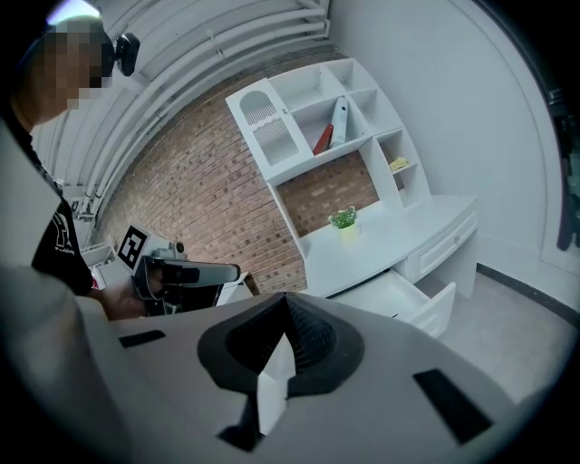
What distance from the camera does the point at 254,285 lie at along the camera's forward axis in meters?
1.181

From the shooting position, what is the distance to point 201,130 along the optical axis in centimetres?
100.0

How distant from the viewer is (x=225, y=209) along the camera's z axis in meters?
1.096

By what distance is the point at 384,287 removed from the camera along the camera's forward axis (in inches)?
18.15

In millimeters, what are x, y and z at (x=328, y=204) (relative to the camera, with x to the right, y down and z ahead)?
(324, -170, 1028)

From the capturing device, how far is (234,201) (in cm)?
108.0

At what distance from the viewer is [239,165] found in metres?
1.031

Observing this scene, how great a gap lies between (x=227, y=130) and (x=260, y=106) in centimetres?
50.6

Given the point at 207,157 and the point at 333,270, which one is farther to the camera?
the point at 207,157

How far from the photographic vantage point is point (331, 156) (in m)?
0.791

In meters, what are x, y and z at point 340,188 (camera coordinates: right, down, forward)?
(0.416, -0.290, 1.004)

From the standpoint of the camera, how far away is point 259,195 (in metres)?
1.059

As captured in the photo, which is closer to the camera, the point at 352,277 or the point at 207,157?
the point at 352,277

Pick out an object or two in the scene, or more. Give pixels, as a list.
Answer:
- pulled-out drawer (427, 303)

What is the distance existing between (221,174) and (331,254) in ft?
3.426

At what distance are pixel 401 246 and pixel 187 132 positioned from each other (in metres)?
1.838

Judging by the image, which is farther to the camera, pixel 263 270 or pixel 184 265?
pixel 263 270

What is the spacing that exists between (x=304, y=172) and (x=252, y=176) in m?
0.408
